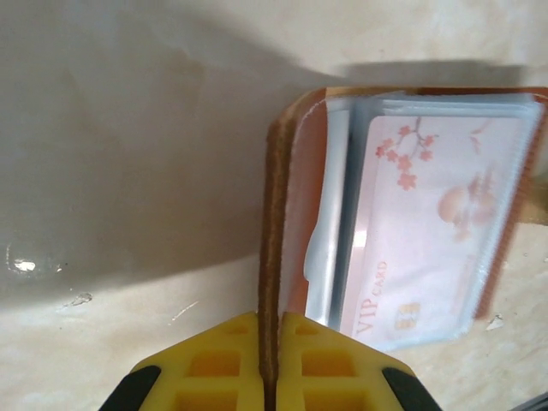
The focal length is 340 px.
<question>Give me the range from the camera to the spot at [295, 159]. Roughly is fine. Tell me briefly.</question>
<answer>Seen from the camera, the spot at [295, 159] lies at a depth of 4 inches.</answer>
<question>Give me the range from the camera to the pale credit card @ [437, 231]. Roughly is fine. Tell me briefly.</question>
<answer>Seen from the camera, the pale credit card @ [437, 231] lies at a depth of 5 inches.</answer>
<question>Give me the range from the camera to the spot at [61, 129]. Roughly is fine. Tell me briefly.</question>
<answer>Seen from the camera, the spot at [61, 129] lies at a depth of 3 inches.</answer>
<question>Give me the range from the camera to the spot at [438, 253]. Roughly is fine. Tell me briefly.</question>
<answer>Seen from the camera, the spot at [438, 253] lies at a depth of 5 inches.</answer>
<question>Give me the range from the camera to the spot at [488, 264]. Roughly is fine. Tell me briefly.</question>
<answer>Seen from the camera, the spot at [488, 264] lies at a depth of 6 inches.</answer>
<question>Give me the range from the camera to the spot at [447, 181]. Roughly is fine. Tell me briefly.</question>
<answer>Seen from the camera, the spot at [447, 181] lies at a depth of 5 inches.</answer>
